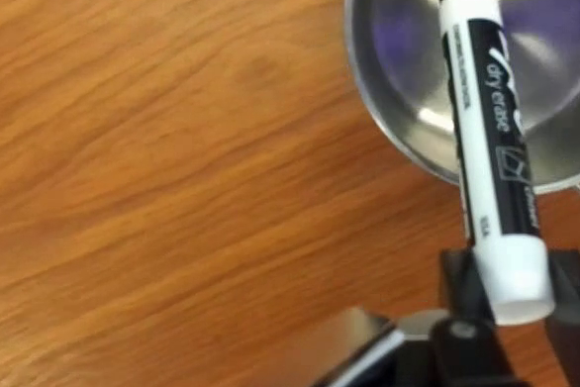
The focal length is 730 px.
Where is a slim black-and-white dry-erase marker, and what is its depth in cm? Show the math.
Pixel: (490, 126)
Opposite edges: (455, 128), (519, 116)
Size in the image = √((519 − 455)² + (128 − 116)²) = 65 px
Actual size ≈ 1.6 cm
Distance = focal length × actual size / size in the image = 730 × 1.6 / 65 = 18.0 cm
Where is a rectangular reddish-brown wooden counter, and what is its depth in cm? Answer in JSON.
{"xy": [158, 156], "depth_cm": 27.9}
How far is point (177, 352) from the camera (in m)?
0.302
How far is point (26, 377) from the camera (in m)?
0.306
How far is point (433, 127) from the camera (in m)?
0.251
